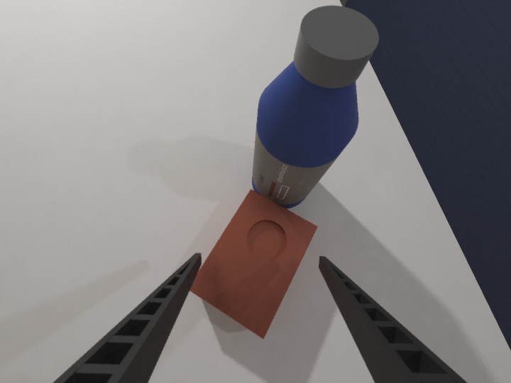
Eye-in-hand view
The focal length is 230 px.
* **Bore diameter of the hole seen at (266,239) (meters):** 0.030 m
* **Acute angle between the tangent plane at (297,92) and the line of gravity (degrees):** 29 deg
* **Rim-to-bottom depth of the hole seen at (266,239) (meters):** 0.006 m
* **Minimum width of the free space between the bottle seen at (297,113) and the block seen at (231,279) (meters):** 0.005 m
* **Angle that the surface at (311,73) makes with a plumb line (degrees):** 0 deg
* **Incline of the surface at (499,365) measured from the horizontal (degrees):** 0 deg
